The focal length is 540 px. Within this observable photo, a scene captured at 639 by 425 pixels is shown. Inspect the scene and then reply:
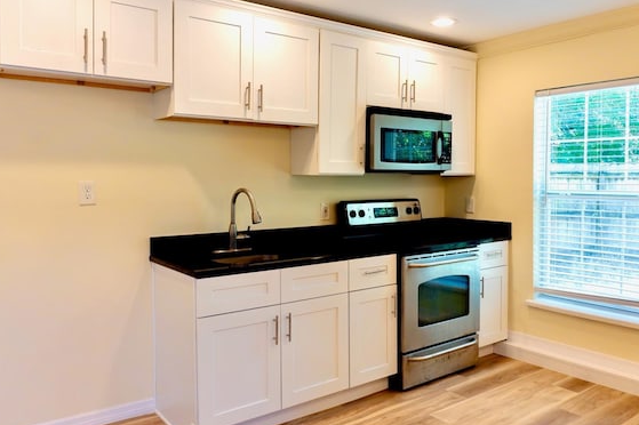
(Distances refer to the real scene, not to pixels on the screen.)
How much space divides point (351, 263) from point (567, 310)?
1572 millimetres

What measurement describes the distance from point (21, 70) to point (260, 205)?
1440 mm

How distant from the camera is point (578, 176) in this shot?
343 cm

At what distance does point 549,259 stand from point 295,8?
235cm

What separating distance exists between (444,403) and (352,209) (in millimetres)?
1335

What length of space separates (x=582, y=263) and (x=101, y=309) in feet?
9.51

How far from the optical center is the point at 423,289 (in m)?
3.22

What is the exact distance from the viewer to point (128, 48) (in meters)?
2.46

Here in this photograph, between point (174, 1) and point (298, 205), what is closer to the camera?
point (174, 1)

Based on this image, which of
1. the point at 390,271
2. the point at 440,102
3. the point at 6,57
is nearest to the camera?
the point at 6,57

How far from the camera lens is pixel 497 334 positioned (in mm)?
3745

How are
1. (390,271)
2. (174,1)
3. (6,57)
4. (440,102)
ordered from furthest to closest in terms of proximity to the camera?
(440,102) > (390,271) > (174,1) > (6,57)

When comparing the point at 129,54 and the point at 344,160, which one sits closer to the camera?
the point at 129,54

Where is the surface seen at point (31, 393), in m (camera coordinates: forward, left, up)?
(2.61, 1.38, -0.87)

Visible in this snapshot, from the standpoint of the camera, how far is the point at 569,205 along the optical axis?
3501 millimetres

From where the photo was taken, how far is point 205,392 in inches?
97.4

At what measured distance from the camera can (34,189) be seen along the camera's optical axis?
2567mm

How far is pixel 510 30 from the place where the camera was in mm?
3578

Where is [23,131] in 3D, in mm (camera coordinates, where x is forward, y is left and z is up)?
(2530, 1387, 378)

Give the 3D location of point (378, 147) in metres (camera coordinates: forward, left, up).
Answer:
(3.33, -0.37, 0.40)

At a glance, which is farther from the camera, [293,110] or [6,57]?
[293,110]

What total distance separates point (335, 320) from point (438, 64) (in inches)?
77.2

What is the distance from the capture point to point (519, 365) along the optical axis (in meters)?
3.63
